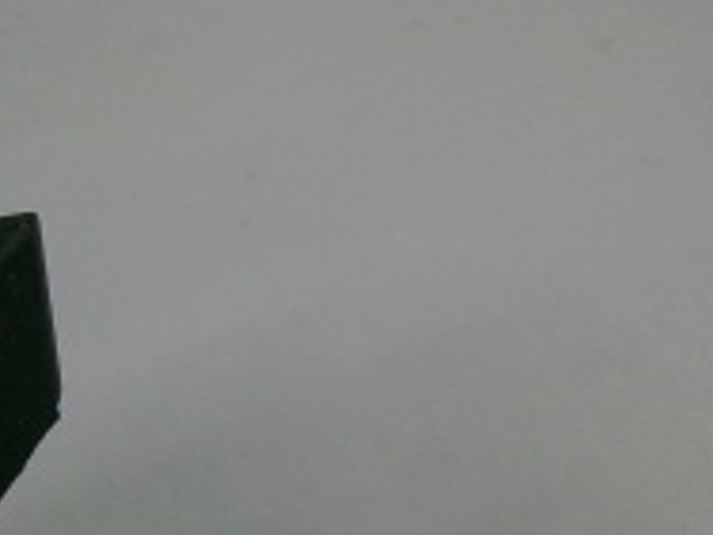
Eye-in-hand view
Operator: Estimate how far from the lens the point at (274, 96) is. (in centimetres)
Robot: 27.4
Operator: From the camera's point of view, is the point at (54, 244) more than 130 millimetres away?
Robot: yes
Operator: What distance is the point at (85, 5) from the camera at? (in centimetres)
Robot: 28.7
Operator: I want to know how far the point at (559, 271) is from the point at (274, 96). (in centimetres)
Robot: 10.9
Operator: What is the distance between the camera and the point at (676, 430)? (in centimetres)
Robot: 22.0
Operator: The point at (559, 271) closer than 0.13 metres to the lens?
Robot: no
